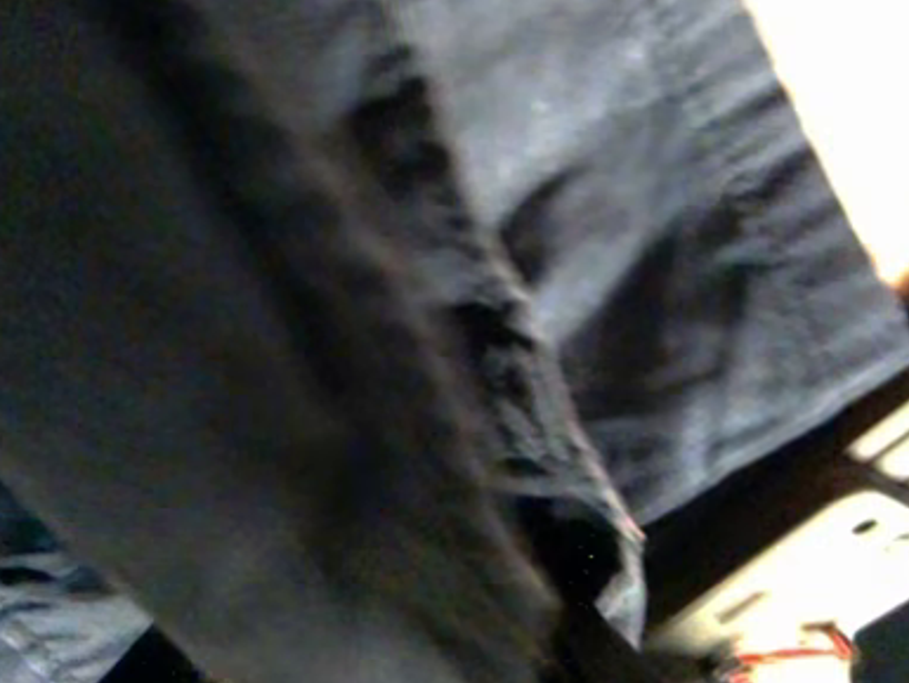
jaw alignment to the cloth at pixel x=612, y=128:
right 4.0 cm and up 4.8 cm
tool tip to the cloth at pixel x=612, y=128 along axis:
5.8 cm
